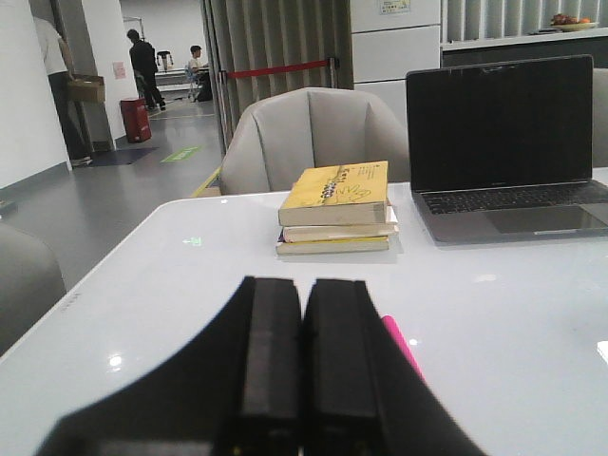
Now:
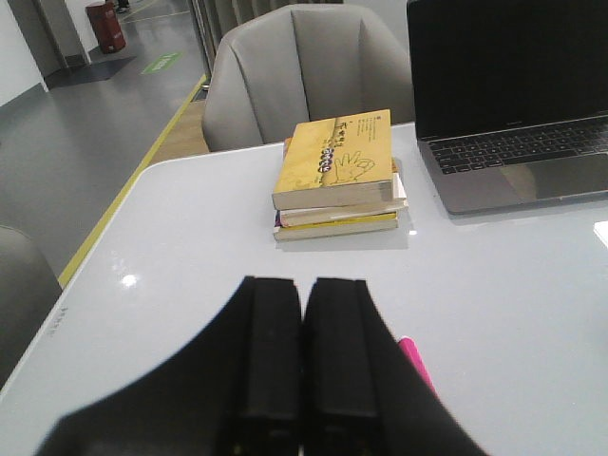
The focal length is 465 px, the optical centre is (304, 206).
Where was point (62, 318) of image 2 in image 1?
[73, 301]
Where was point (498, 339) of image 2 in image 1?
[472, 325]
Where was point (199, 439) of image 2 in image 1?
on the gripper
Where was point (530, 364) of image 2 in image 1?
[499, 342]
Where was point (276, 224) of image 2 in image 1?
[280, 240]
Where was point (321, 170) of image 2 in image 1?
[324, 196]
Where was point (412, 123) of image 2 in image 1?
[408, 183]
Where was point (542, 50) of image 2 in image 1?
[521, 121]
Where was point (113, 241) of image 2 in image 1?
[127, 251]
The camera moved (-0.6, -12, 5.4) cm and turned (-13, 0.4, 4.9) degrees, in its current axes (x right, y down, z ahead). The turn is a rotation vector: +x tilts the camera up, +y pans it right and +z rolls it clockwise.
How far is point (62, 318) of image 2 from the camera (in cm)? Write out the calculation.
Match in image 1: (73, 301)
Lens distortion: small
Corrected for the turn = (73, 301) rotated by (13, -0.4, -4.9) degrees = (79, 213)
Disparity in y = 213 − 318 = -105 px
Pixels from centre = 213 − 206 = 7 px
Depth = (focal length × move down − pixels from centre × move ahead) ÷ disparity = (465 × (-12) − 7 × 5.4) ÷ (-105) = (-5580 − 37.8) ÷ (-105) = -5617.8 ÷ (-105) = 53.5 cm
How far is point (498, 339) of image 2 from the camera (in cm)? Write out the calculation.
Match in image 1: (472, 325)
Lens distortion: small
Corrected for the turn = (472, 325) rotated by (13, -0.4, -4.9) degrees = (469, 203)
Disparity in y = 203 − 339 = -136 px
Pixels from centre = 203 − 206 = -3 px
Depth = (focal length × move down − pixels from centre × move ahead) ÷ disparity = (465 × (-12) − (-3) × 5.4) ÷ (-136) = (-5580 − (-16.2)) ÷ (-136) = -5563.8 ÷ (-136) = 40.9 cm
